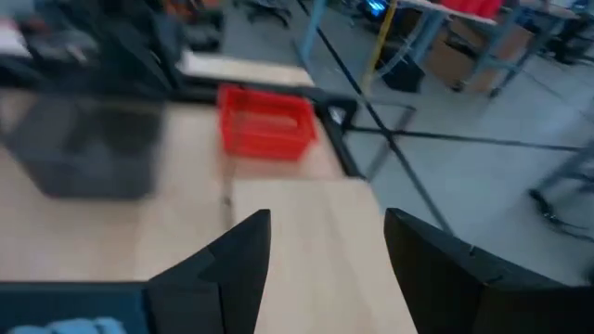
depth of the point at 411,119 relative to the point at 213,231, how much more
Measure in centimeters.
Around 228.7 centimetres.
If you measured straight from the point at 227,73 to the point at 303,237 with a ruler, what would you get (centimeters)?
Around 40.7 centimetres.
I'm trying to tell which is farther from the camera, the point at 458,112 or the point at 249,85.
The point at 458,112.
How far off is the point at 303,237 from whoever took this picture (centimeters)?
Around 33.6 centimetres.
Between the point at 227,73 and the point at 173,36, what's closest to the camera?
The point at 173,36.
